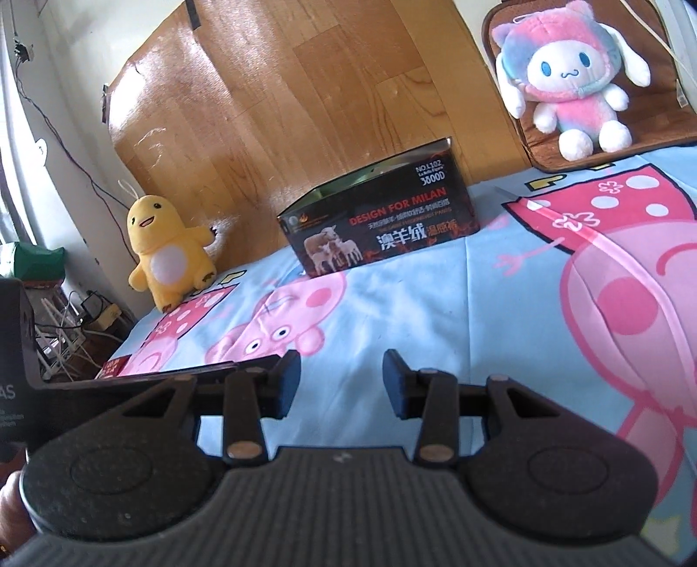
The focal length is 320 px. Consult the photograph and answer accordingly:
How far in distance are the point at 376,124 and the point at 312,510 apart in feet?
1.73

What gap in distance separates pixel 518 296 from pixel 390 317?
97 mm

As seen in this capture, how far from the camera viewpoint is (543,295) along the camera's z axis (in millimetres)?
181

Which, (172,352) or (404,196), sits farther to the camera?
(172,352)

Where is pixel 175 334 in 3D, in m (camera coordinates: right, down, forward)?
(-0.249, 0.080, 0.444)

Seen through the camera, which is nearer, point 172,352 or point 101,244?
point 172,352

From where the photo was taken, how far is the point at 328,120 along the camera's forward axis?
49.3 centimetres

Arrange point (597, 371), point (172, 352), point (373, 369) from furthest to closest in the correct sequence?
1. point (172, 352)
2. point (373, 369)
3. point (597, 371)

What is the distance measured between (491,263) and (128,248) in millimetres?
862

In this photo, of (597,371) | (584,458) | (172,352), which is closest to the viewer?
(584,458)

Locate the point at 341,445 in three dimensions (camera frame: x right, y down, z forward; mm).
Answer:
(1, 92, 166)

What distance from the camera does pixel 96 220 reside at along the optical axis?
660 millimetres

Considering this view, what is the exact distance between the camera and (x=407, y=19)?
0.36 m

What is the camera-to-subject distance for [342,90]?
1.498 ft

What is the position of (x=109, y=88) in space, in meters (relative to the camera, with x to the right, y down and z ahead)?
(-0.545, -0.454, 0.518)

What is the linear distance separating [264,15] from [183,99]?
0.766 feet

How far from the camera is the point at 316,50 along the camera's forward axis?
0.42 meters

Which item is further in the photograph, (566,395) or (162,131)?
(162,131)

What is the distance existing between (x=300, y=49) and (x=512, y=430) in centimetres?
55.6

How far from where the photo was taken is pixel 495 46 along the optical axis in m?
0.34

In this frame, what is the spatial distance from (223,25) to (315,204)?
1.386 feet

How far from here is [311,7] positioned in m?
0.38

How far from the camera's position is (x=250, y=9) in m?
0.39
